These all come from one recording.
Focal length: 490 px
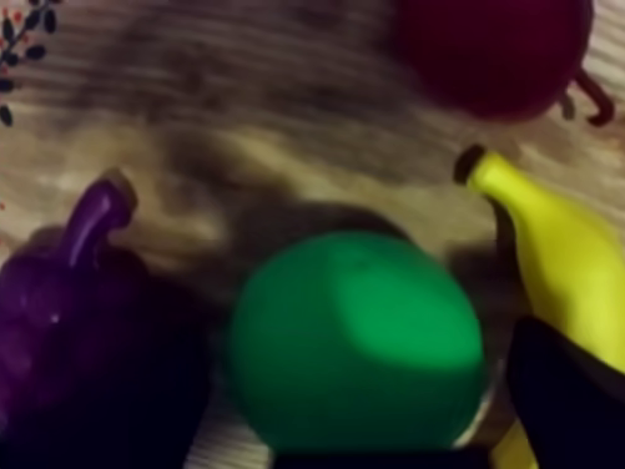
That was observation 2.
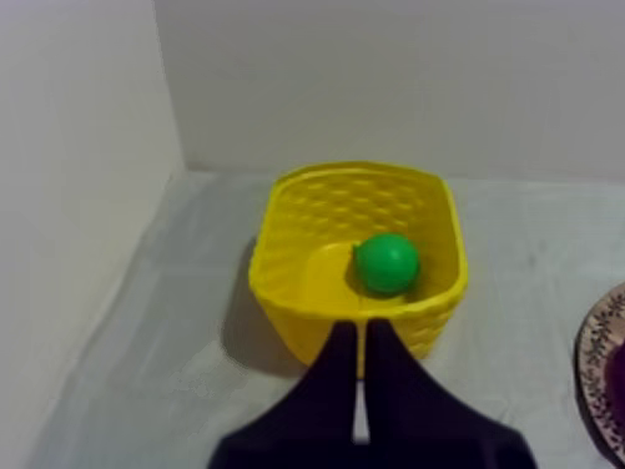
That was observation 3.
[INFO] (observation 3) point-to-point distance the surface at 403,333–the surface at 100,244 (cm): 37.2
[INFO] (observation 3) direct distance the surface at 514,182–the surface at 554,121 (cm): 11.7
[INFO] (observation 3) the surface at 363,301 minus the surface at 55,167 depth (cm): 9.3
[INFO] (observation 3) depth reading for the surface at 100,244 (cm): 54.4
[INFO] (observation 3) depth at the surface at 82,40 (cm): 45.3
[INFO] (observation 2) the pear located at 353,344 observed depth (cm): 10.2
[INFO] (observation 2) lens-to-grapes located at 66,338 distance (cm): 11.6
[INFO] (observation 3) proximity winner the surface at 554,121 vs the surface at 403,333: surface at 403,333
